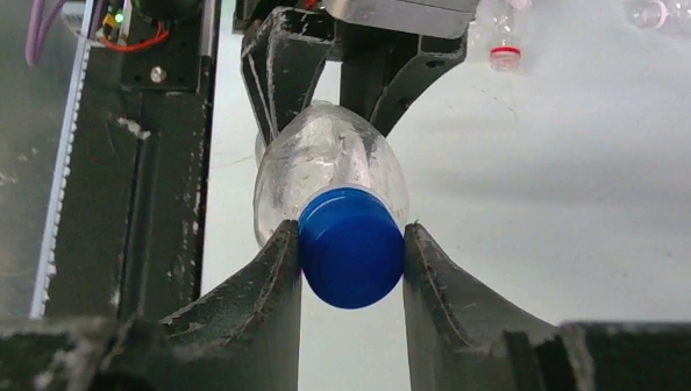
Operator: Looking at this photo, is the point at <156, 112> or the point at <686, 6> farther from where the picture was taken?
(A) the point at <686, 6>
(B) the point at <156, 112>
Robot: (A) the point at <686, 6>
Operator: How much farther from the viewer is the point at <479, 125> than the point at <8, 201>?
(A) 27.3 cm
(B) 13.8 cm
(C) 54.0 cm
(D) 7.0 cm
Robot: (D) 7.0 cm
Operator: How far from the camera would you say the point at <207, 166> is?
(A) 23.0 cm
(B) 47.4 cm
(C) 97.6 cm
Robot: (B) 47.4 cm
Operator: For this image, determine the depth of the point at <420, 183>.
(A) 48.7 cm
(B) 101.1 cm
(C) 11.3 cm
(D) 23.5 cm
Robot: (A) 48.7 cm
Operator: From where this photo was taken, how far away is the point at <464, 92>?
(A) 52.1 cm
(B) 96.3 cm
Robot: (A) 52.1 cm
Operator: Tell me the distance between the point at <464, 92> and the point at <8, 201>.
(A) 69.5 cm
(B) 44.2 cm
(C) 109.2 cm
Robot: (B) 44.2 cm
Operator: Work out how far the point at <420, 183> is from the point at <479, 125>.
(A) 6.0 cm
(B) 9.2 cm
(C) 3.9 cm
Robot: (B) 9.2 cm
